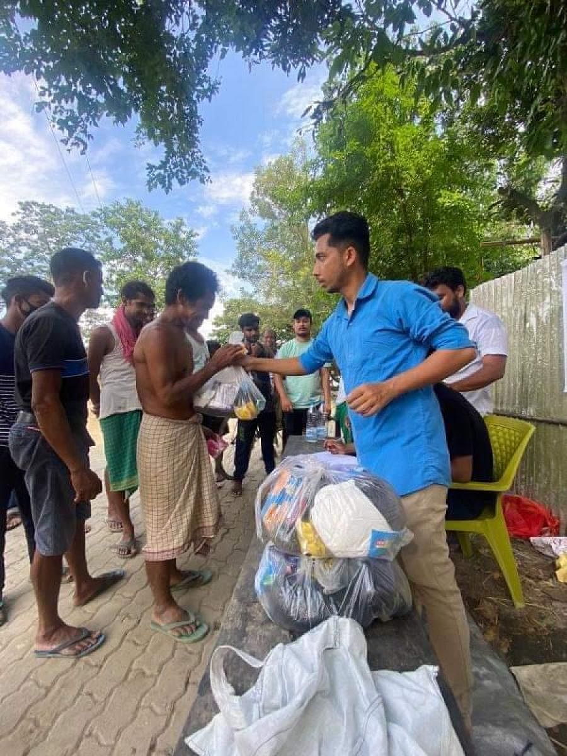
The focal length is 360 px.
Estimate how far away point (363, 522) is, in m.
0.987
